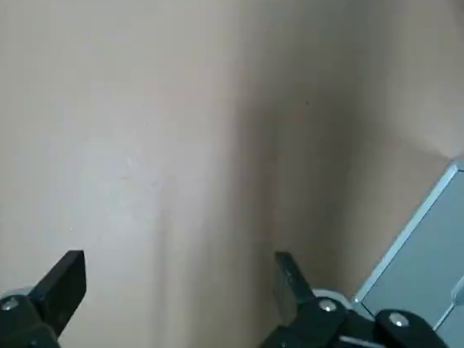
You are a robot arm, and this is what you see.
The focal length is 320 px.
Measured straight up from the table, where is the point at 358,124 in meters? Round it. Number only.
0.00
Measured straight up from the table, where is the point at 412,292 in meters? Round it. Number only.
0.10
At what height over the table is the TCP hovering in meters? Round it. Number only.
0.46
